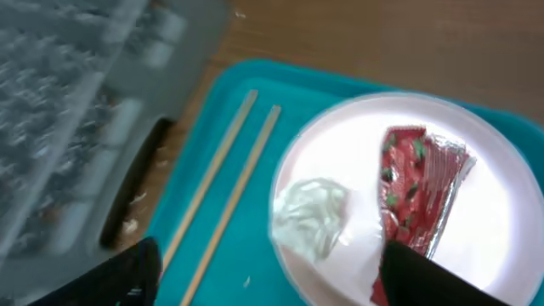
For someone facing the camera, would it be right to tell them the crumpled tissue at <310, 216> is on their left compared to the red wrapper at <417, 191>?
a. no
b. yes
a
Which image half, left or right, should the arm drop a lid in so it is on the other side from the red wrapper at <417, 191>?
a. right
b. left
b
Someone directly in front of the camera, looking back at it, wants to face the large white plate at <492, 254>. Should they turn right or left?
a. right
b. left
b
